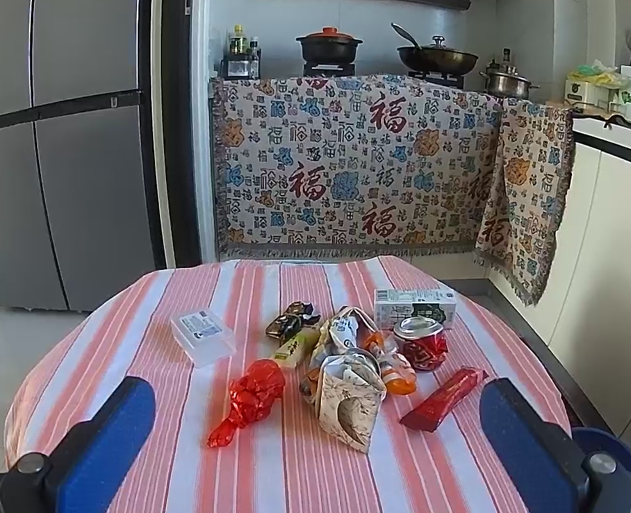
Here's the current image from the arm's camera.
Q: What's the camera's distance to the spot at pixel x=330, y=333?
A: 47.7 centimeters.
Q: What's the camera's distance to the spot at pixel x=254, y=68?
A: 135.5 centimeters.
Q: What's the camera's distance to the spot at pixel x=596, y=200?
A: 83.6 centimeters.
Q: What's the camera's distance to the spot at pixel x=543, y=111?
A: 100.5 centimeters.
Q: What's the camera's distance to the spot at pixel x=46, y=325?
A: 131.5 centimeters.
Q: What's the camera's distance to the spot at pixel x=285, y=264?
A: 73.3 centimeters.
